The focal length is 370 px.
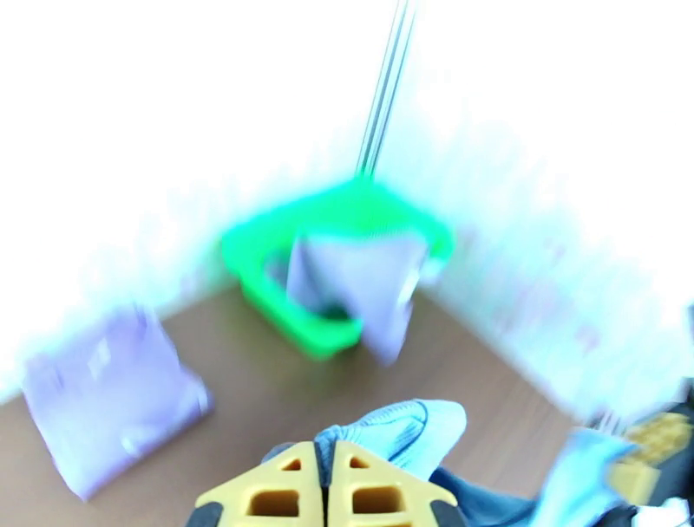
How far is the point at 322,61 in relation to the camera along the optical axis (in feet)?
1.625

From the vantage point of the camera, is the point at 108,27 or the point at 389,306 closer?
the point at 108,27

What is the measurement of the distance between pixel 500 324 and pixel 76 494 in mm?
780

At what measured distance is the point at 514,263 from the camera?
1.997 feet

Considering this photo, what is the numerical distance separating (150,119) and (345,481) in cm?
43.5

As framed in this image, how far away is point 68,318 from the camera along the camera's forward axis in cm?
42.8

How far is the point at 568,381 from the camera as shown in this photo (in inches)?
23.24

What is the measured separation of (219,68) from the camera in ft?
1.280

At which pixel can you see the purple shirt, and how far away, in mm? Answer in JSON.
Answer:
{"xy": [108, 398], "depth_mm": 374}

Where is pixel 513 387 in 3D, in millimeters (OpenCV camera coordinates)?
(314, 197, 553)

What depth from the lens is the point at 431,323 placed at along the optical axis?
24.63 inches

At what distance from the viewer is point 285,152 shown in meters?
0.574

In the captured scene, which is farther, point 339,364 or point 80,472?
point 339,364

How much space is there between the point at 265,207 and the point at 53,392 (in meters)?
0.463

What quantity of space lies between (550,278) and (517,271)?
0.223ft

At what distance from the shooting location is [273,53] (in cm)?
42.9

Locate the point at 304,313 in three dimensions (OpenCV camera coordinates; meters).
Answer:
(-0.038, 0.056, 0.513)
